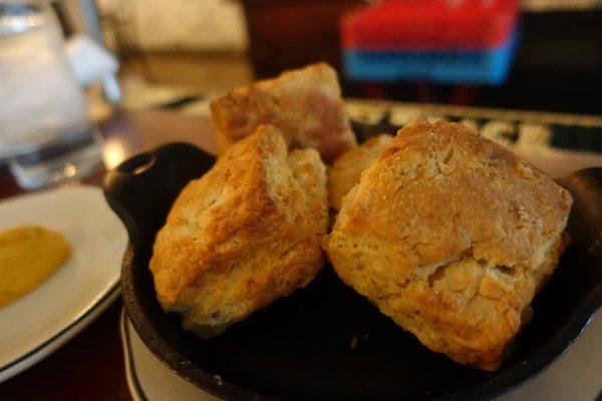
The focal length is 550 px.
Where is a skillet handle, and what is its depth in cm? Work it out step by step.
Position in the image: (153, 185)
Edges: (118, 217), (195, 146)
Span in the image = √((195 - 118)² + (217 - 146)²) = 105 px
Physical span ≈ 3.6 cm
Distance = focal length × physical span / span in the image = 550 × 3.6 / 105 = 18.9 cm
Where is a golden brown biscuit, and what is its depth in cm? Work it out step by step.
Position in the image: (449, 238)
Edges: (389, 143), (512, 338)
Span in the image = √((512 - 389)² + (338 - 143)²) = 231 px
Physical span ≈ 6.0 cm
Distance = focal length × physical span / span in the image = 550 × 6.0 / 231 = 14.3 cm
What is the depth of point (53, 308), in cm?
18.0
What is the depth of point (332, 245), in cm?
15.7
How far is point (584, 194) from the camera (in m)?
0.169
